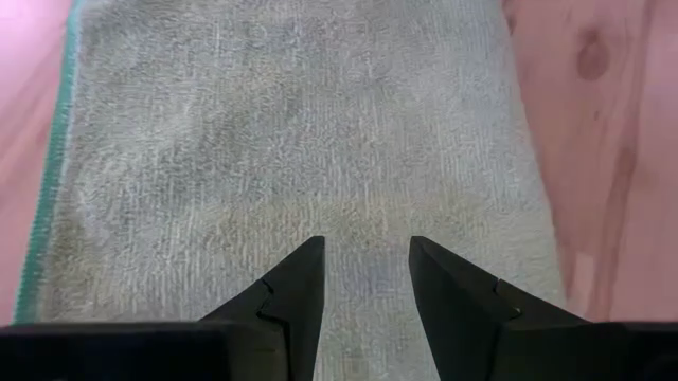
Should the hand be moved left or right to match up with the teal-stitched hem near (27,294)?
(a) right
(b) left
b
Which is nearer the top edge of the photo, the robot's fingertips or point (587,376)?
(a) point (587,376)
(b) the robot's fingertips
b
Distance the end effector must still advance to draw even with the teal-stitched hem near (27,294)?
0.7cm.
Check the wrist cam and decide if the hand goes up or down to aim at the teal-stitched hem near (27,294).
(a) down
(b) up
a
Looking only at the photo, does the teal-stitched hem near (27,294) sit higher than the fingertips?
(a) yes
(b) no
b
